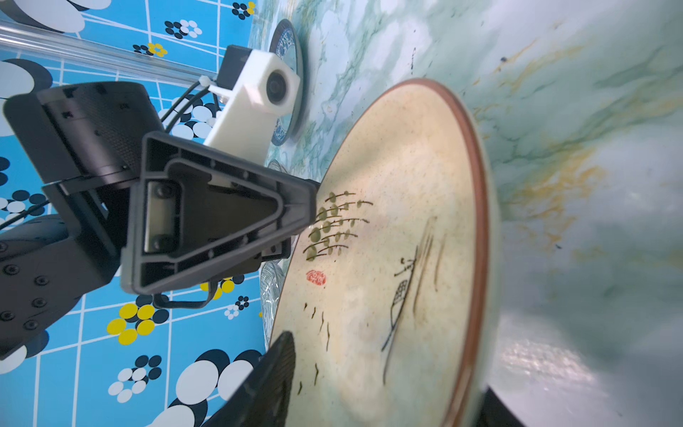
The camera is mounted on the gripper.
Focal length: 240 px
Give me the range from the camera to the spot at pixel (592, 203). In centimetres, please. Looks like 8.8 centimetres.
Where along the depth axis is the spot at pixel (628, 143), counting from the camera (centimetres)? Approximately 8.0 centimetres.
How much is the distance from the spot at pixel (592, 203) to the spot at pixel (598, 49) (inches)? Estimated: 2.0 inches.
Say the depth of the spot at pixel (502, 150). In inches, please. It's roughly 4.4 inches from the lens.
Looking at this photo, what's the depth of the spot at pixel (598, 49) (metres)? Approximately 0.085 metres.
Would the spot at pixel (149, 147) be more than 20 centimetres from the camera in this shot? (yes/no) no
